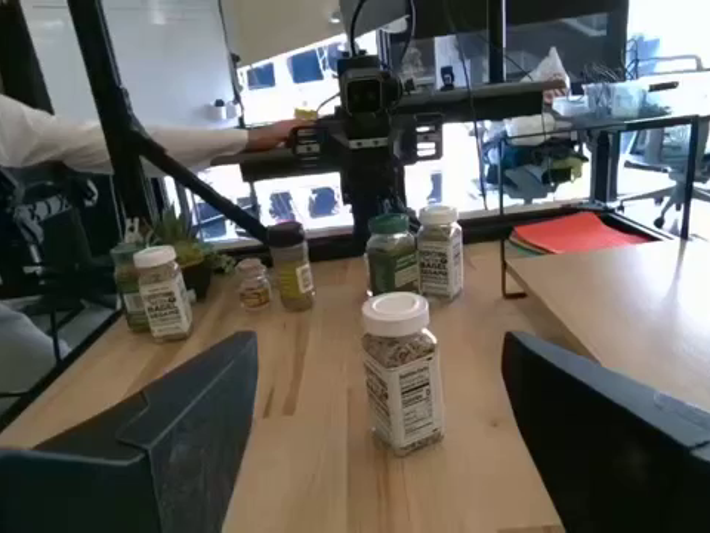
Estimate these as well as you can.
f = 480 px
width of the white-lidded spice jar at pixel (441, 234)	5.2 centimetres
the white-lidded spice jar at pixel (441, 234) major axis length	10.8 centimetres
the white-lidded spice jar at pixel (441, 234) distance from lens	54.5 centimetres
